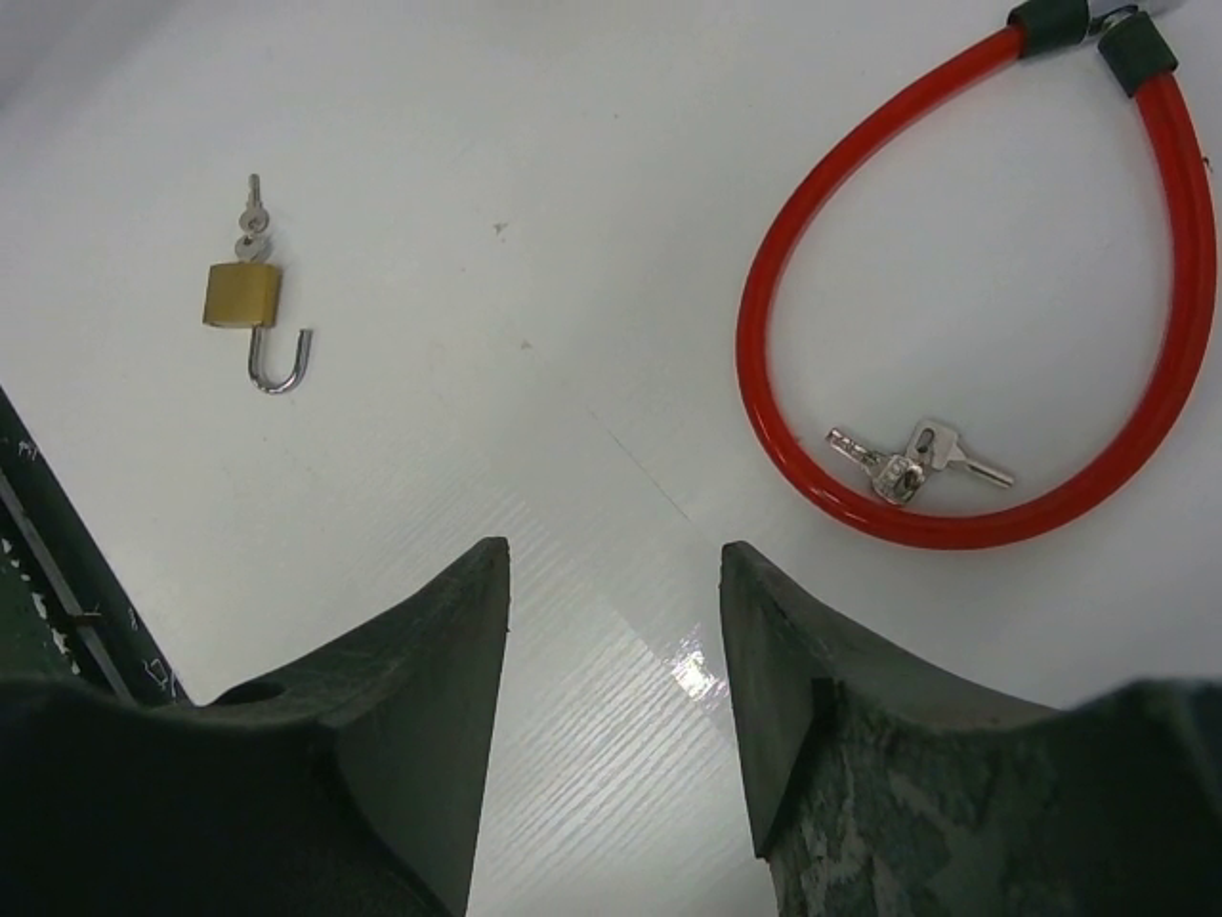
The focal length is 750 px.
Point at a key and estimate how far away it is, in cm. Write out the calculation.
Pixel: (936, 447)
Edges: (913, 435), (1012, 484)
Apparent size = sqrt((1012 - 913)^2 + (484 - 435)^2) = 110 px
Physical size: about 4.0 cm
Distance from the camera = focal length * physical size / apparent size = 750 * 4.0 / 110 = 27.3 cm
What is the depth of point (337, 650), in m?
0.09
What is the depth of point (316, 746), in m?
0.06
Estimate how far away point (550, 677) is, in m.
0.32
